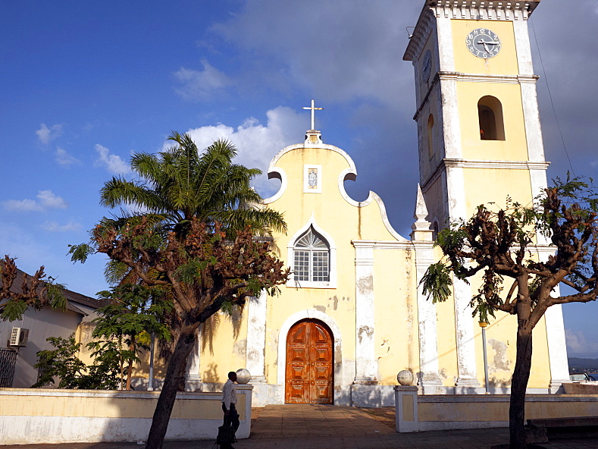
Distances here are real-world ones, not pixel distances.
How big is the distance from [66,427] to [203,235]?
17.4ft

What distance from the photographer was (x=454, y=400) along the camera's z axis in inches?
500

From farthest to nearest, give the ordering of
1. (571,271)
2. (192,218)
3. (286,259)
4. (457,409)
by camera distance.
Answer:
(286,259), (192,218), (457,409), (571,271)

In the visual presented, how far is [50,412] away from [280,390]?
23.4ft

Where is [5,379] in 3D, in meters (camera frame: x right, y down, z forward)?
(-9.66, 5.10, 17.48)

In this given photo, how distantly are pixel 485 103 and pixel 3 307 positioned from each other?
18.7 metres

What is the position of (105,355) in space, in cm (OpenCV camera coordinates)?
(-527, 356, 1447)

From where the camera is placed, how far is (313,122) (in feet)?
65.0

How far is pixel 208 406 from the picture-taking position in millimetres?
12085

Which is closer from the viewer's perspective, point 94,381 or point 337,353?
point 94,381

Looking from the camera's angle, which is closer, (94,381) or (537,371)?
(94,381)

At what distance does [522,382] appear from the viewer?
10.1 meters

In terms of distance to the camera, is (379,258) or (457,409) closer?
(457,409)

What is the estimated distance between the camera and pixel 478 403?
12.7 meters

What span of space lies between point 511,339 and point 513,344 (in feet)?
0.59

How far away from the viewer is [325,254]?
60.7 ft

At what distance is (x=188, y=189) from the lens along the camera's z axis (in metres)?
15.2

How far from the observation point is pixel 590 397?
12916 mm

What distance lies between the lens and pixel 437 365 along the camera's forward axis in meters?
17.3

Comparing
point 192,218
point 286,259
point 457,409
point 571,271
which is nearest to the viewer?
point 571,271

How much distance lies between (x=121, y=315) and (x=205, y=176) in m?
4.50

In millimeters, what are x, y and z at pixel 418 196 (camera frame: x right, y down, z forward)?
(4288, -993, 18972)

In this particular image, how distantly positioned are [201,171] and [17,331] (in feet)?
27.4
